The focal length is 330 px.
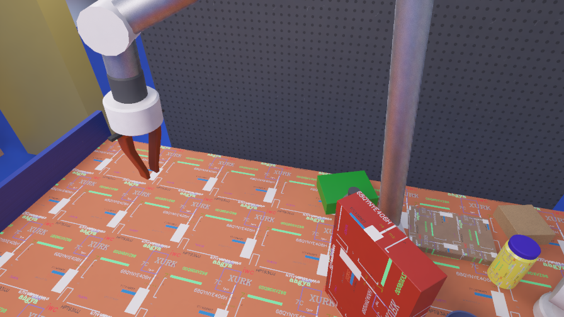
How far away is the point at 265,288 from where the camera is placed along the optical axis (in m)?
0.760

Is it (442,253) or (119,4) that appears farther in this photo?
(442,253)

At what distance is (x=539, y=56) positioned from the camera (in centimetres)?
101.9

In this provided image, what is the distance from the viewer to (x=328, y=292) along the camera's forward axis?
73.8cm

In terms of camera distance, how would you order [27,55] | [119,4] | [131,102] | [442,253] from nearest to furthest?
[119,4]
[131,102]
[442,253]
[27,55]

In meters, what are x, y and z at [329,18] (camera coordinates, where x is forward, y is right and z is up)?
(1.110, 0.160, 0.470)

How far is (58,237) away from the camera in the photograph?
879 millimetres

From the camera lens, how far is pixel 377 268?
516 mm

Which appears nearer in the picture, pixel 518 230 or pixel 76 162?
pixel 518 230

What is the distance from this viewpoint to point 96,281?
778 mm

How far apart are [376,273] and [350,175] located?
1.594 ft

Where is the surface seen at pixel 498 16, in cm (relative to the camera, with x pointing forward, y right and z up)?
(98.2, 64.2, 42.3)

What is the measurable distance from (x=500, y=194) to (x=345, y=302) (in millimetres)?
1047

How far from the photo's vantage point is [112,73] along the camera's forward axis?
479 millimetres

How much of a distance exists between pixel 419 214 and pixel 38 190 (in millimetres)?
1104

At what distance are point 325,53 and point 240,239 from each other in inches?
28.37

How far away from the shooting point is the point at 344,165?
148.2 cm
